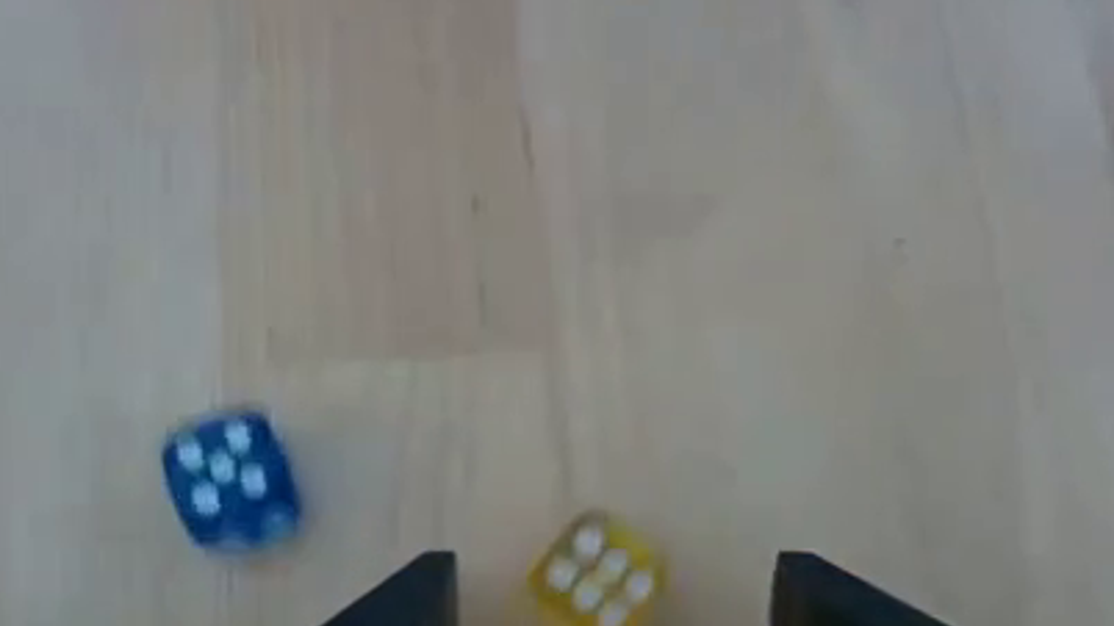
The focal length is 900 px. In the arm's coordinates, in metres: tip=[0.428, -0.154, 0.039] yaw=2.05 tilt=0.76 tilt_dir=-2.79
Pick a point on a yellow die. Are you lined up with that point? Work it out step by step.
Yellow die: at (594, 585)
Spot straight below the gripper: (601, 598)
Offset right in the image ~ 0.000 m
Offset up in the image ~ 0.001 m
Image right, in the arm's axes = (cos(yaw), sin(yaw)) = (cos(2.05), sin(2.05)) = (-0.461, 0.887)
Image up, in the arm's axes = (-sin(yaw), cos(yaw)) = (-0.887, -0.461)
Move = offset right * image right + offset up * image up = 0.000 * (-0.461, 0.887) + 0.001 * (-0.887, -0.461) = (-0.001, 0.000) m
New position = tip + move = (0.428, -0.154) + (-0.001, 0.000) = (0.427, -0.154) m
Distance to move = sqrt((-0.001)**2 + 0.000**2) = 0.001 m
Lined up (within 0.02 m)? 0.001 < 0.02, so yes
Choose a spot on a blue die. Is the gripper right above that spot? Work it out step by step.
Blue die: at (228, 477)
Spot straight below the gripper: (601, 598)
Offset right in the image ~ -0.047 m
Offset up in the image ~ 0.014 m
Image right, in the arm's axes = (cos(yaw), sin(yaw)) = (cos(2.05), sin(2.05)) = (-0.461, 0.887)
Image up, in the arm's axes = (-sin(yaw), cos(yaw)) = (-0.887, -0.461)
Move = offset right * image right + offset up * image up = -0.047 * (-0.461, 0.887) + 0.014 * (-0.887, -0.461) = (0.009, -0.048) m
New position = tip + move = (0.428, -0.154) + (0.009, -0.048) = (0.437, -0.202) m
Distance to move = sqrt(0.009**2 + (-0.048)**2) = 0.049 m
Lined up (within 0.02 m)? 0.049 >= 0.02, so no
